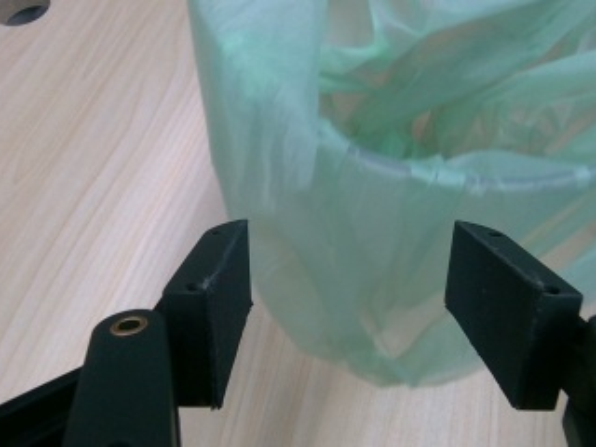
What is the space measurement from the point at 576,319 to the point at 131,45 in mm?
375

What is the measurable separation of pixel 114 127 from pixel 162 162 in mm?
52

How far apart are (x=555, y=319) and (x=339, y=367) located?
0.18 metres

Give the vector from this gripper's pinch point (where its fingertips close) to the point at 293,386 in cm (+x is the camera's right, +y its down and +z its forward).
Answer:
(-1.7, 8.5, 11.7)

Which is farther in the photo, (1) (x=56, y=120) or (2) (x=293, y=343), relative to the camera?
(1) (x=56, y=120)

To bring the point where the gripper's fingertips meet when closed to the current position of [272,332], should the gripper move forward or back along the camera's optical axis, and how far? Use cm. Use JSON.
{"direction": "forward", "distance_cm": 13.0}

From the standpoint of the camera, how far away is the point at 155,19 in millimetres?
359

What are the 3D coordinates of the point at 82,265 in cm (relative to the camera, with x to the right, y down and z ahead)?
(-13.8, 2.7, 26.4)

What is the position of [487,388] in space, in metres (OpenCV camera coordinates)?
(0.108, 0.094, 0.225)

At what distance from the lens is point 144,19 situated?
35.9 centimetres

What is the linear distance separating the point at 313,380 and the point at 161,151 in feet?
0.63

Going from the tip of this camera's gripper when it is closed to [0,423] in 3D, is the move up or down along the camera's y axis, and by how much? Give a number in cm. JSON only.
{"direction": "down", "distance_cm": 2.2}

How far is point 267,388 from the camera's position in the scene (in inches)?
9.06

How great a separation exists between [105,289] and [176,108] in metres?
0.14

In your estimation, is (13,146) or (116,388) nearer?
(116,388)

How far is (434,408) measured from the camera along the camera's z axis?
0.22 metres

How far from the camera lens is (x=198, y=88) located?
1.062 feet

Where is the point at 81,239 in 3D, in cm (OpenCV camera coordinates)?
(-14.3, 1.0, 27.2)

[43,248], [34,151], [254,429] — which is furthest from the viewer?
[34,151]

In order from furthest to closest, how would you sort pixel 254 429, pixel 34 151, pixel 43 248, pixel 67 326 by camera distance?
pixel 34 151, pixel 43 248, pixel 67 326, pixel 254 429

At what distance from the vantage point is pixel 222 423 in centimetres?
22.3

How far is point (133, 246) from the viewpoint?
26.9 centimetres

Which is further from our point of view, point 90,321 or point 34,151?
point 34,151

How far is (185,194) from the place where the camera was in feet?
0.93

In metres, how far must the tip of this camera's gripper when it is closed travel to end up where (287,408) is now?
0.15

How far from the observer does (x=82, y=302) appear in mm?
254

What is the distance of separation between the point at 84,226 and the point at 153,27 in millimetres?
190
